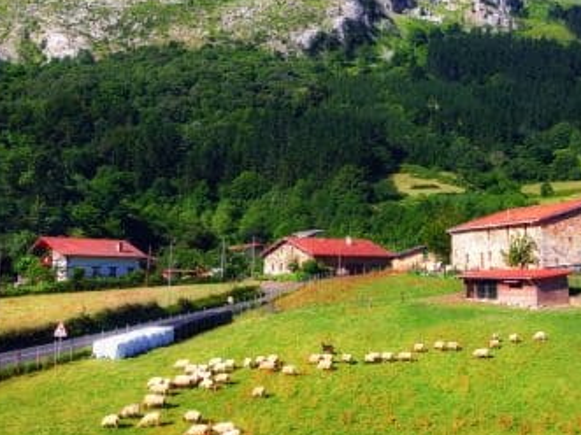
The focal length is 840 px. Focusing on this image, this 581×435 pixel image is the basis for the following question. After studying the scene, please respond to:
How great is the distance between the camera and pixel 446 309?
57154 mm

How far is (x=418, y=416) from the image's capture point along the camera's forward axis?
117 feet

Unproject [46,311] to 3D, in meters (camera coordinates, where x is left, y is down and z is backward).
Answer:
(22.62, 8.68, -81.18)

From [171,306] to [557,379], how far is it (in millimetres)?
49204

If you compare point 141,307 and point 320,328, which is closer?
point 320,328

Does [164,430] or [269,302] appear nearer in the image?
[164,430]

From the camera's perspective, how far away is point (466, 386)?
125 feet

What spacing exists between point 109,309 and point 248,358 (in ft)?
102

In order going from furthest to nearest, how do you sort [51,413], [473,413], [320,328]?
[320,328] → [51,413] → [473,413]

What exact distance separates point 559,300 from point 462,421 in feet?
87.2

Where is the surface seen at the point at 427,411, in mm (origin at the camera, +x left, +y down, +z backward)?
(-5882, 8295, -35990)

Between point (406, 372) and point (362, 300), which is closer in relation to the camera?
point (406, 372)

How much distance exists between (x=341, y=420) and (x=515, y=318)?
18.2 m

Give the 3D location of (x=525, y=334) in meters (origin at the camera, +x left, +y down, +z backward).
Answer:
(-12.95, 6.45, -45.58)

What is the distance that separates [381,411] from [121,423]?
11662mm

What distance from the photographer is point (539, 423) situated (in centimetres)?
3317

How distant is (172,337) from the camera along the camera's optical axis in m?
60.4

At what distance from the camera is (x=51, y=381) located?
49.0 meters

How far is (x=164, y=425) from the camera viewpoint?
3807 centimetres

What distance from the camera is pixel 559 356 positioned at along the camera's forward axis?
40681mm

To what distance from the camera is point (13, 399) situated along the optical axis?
4534cm

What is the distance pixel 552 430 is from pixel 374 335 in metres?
19.1

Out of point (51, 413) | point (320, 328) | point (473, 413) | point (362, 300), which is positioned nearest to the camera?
point (473, 413)
